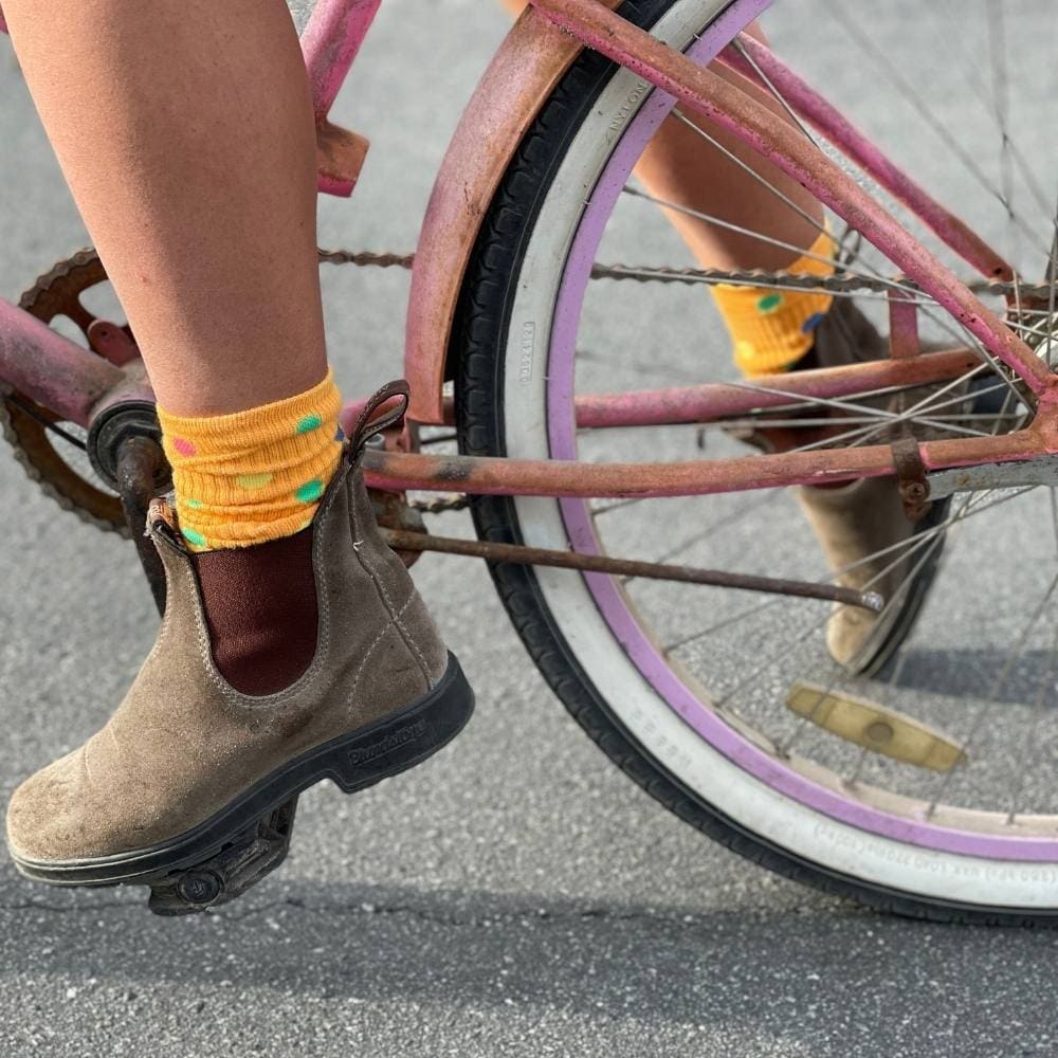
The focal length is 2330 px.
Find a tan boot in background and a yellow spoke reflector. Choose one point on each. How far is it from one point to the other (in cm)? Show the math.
Tan boot in background: at (861, 514), depth ≈ 147.7 cm
Yellow spoke reflector: at (875, 728), depth ≈ 142.9 cm
Gap in the image plane ≈ 13.2 cm
Depth gap = 147.7 - 142.9 = 4.8 cm
Distance = √(gap in the image plane² + depth gap²) = √(13.2² + 4.8²) = 14.0 cm
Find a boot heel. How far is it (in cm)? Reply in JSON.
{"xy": [403, 735], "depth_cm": 125.2}
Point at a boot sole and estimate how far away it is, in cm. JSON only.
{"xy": [285, 784], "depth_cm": 124.5}
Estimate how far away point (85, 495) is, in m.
1.377
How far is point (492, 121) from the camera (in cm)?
120.6
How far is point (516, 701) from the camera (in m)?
1.652
